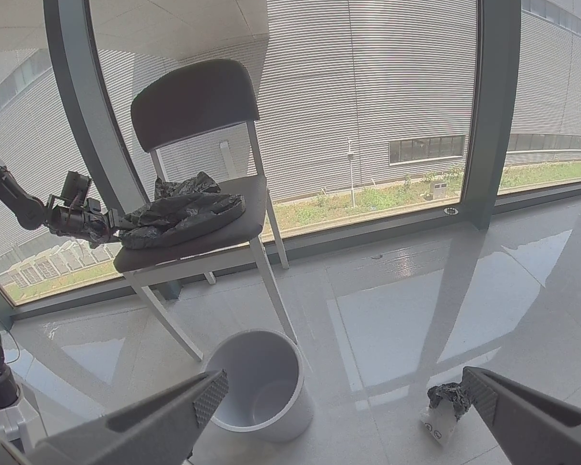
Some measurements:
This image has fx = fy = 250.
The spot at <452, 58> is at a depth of 747 mm.
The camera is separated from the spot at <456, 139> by 928 mm.
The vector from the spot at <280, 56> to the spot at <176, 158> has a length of 510 mm.
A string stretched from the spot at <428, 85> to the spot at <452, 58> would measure 166 mm.
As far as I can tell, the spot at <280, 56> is 763 mm from the camera.
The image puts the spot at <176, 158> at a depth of 882 mm.
